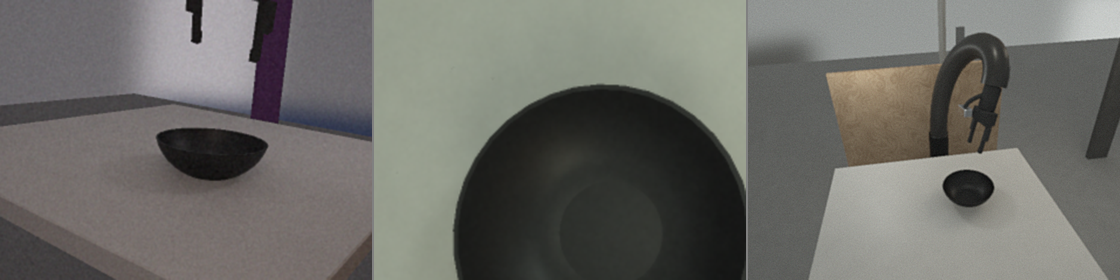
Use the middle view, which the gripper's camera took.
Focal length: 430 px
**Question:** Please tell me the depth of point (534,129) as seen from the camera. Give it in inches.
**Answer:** The depth is 11 inches.

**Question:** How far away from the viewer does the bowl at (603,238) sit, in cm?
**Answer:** It's 28 centimetres away.

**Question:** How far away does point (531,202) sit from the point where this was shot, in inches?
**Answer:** I'd say 11 inches.

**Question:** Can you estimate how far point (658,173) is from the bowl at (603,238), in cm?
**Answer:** Roughly 6 centimetres in a straight line.

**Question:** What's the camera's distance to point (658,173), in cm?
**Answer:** Approximately 27 centimetres.

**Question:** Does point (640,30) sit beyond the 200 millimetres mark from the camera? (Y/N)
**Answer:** Y

